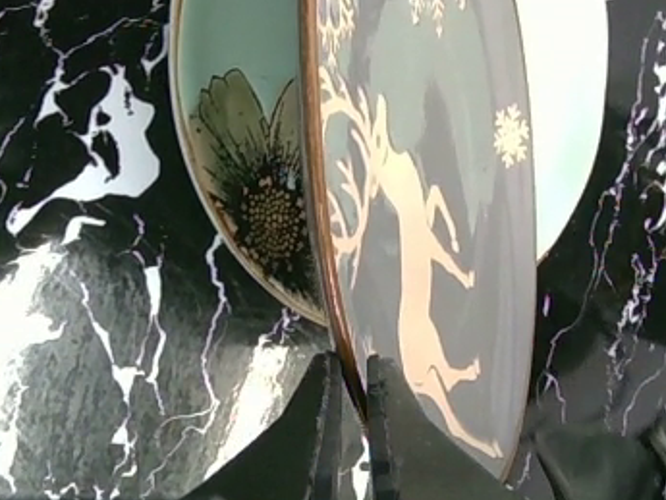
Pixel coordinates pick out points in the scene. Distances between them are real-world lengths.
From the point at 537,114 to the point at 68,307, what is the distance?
20.6cm

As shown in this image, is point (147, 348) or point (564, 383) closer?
point (147, 348)

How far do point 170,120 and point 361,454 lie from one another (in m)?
0.158

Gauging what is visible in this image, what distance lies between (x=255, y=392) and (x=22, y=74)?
0.134 m

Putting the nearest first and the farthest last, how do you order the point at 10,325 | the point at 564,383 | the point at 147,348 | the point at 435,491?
the point at 435,491
the point at 10,325
the point at 147,348
the point at 564,383

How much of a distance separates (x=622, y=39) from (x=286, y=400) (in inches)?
12.47

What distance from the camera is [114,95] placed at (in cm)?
23.5

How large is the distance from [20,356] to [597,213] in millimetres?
274

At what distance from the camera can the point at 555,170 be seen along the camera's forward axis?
1.079ft

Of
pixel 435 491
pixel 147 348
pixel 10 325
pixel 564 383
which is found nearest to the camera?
pixel 435 491

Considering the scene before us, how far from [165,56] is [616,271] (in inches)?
10.36

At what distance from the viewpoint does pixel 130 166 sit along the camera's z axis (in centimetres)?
24.1

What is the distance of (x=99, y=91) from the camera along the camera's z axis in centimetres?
23.2

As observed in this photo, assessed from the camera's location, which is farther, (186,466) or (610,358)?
(610,358)

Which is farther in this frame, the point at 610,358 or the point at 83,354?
the point at 610,358

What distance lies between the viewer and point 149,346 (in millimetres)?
254

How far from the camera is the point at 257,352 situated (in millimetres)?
278

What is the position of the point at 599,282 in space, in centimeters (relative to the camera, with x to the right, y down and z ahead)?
(13.9, 1.7, 38.5)

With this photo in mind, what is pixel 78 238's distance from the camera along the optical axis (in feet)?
0.773

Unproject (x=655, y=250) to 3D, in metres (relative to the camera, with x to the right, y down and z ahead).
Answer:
(0.179, 0.000, 0.409)

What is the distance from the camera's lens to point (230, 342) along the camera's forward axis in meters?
0.271

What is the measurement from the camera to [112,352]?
0.248m

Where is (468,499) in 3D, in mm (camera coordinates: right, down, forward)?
(14, 26, 77)
